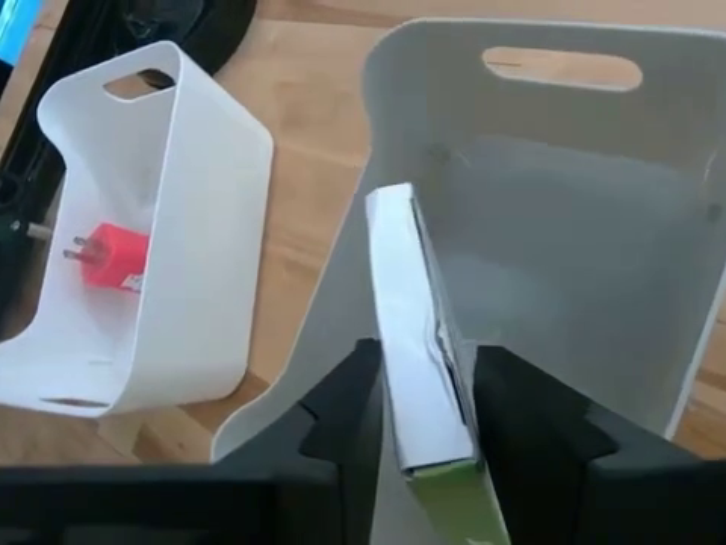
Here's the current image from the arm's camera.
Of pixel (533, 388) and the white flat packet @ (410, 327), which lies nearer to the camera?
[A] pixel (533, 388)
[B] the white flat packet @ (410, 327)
A
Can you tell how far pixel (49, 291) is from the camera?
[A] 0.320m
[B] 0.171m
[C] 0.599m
A
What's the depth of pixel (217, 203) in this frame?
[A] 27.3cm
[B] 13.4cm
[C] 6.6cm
A
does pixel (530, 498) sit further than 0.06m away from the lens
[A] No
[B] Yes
B
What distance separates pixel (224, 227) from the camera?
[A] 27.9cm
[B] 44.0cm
A
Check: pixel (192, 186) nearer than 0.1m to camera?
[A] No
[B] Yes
A
